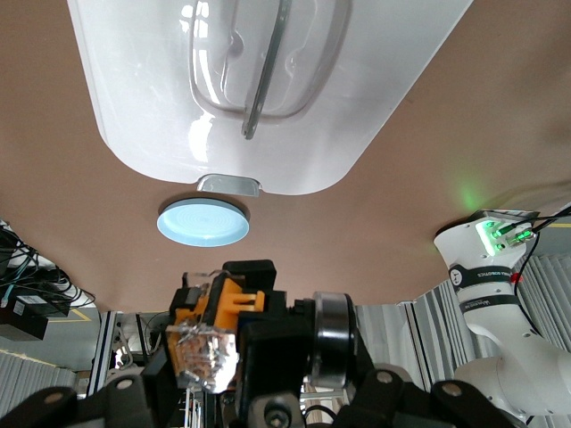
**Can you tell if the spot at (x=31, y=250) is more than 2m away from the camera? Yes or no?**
no

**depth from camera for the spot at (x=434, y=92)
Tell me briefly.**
Approximately 0.461m.

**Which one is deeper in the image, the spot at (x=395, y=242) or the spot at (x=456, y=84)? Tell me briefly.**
The spot at (x=395, y=242) is further away.

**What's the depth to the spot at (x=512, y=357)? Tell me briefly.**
The spot at (x=512, y=357) sits about 0.641m away.

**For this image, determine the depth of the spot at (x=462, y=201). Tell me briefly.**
That's 0.720m.

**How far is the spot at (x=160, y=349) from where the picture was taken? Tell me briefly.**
It's about 0.131m away.

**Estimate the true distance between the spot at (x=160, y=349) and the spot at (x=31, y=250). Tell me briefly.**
Approximately 0.848m.

